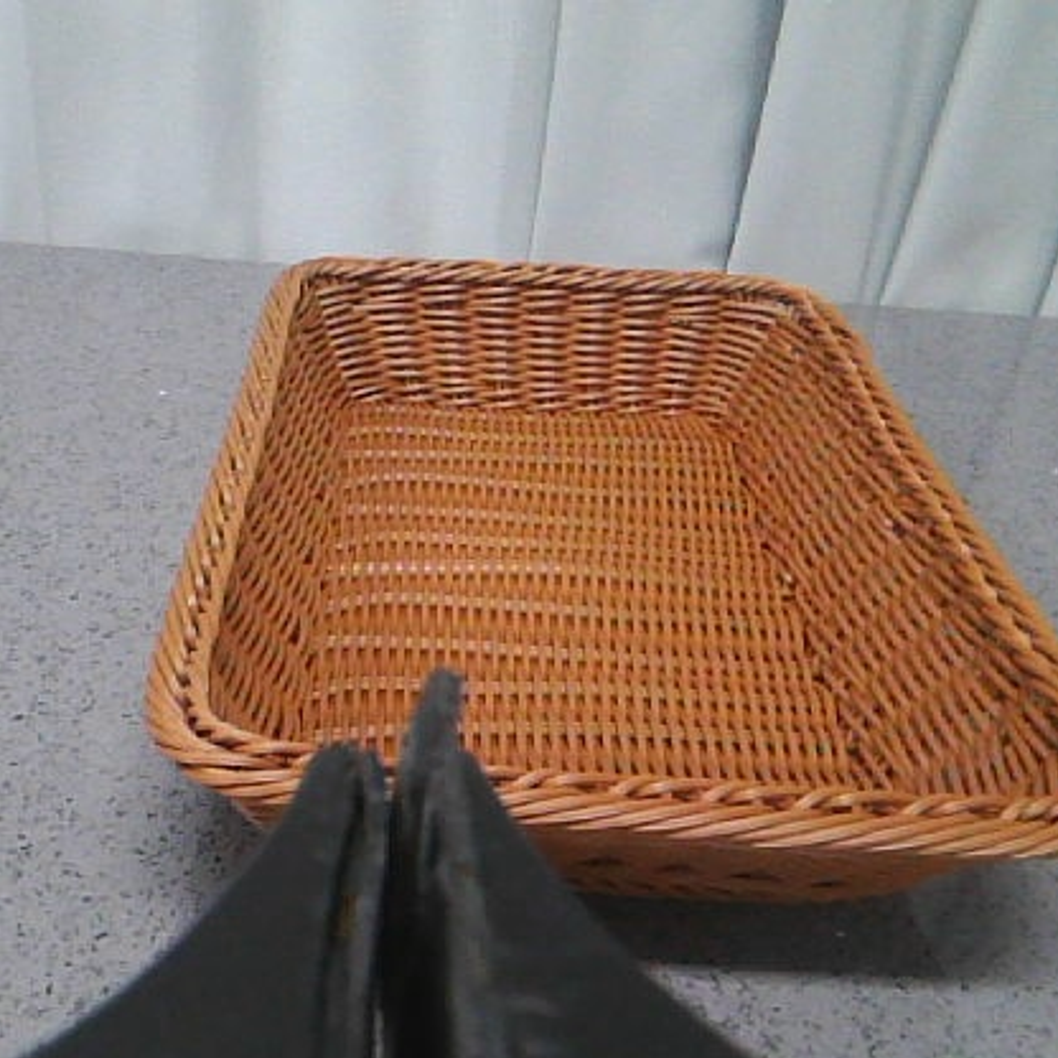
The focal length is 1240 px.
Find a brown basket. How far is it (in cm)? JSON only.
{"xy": [639, 497], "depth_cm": 50.4}
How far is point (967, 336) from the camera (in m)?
0.706
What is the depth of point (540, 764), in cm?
37.4
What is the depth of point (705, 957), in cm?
32.9
